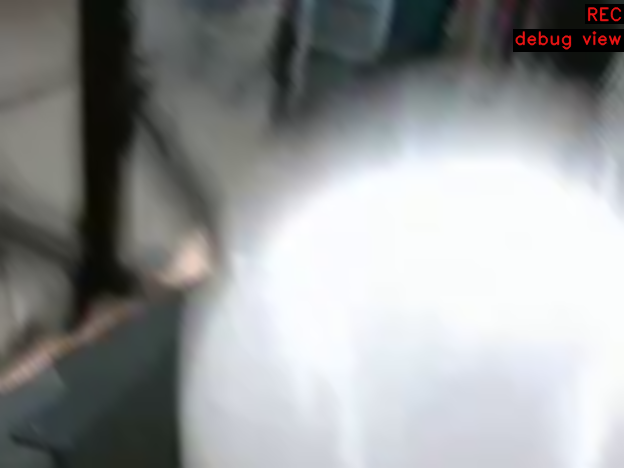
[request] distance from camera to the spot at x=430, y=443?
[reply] about 0.070 m
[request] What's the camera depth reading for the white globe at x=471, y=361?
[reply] about 0.071 m
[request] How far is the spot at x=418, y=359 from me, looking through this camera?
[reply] about 0.071 m
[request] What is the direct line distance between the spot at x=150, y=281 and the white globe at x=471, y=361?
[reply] about 0.672 m
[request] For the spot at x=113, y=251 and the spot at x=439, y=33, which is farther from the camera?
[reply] the spot at x=439, y=33
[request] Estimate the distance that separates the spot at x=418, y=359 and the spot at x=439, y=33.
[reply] about 2.524 m
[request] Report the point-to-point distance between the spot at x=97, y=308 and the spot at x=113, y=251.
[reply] about 0.060 m
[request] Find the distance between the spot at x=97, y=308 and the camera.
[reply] about 0.712 m
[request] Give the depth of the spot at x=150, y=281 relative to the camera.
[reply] about 0.721 m
